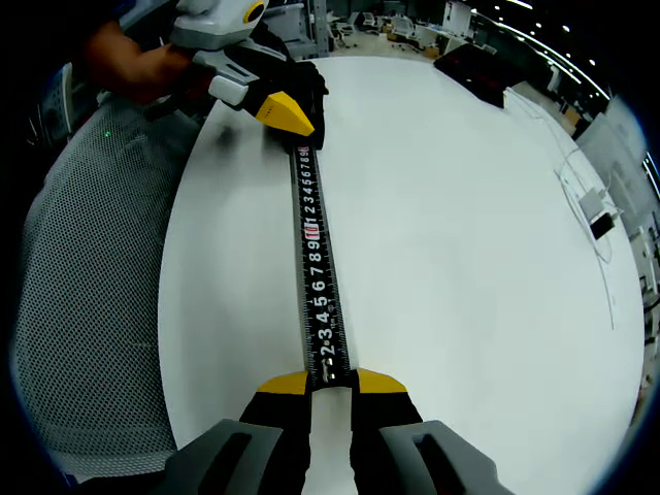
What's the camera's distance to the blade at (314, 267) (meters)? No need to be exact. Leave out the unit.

0.14

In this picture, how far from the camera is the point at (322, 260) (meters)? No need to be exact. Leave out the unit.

0.14

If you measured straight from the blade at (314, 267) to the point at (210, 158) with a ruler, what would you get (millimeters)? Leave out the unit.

194

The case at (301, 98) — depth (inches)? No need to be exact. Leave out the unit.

6

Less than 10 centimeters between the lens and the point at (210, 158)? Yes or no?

no

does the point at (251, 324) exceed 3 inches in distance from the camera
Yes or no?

yes

